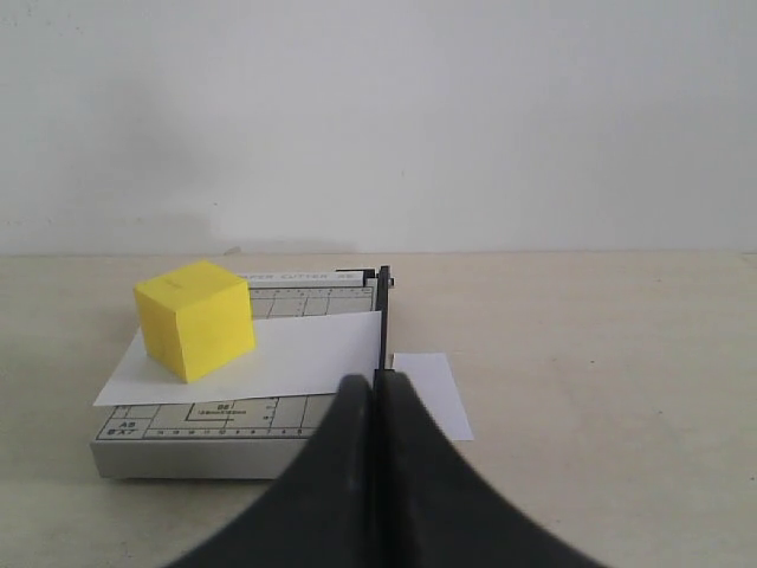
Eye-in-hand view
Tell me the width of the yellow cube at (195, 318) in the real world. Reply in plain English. About 82 mm across.
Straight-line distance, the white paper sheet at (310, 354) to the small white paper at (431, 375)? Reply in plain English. 101 mm or so.
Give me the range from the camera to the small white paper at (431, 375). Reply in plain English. 478 mm or so.
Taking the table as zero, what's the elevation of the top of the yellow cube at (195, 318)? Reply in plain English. It reaches 95 mm.
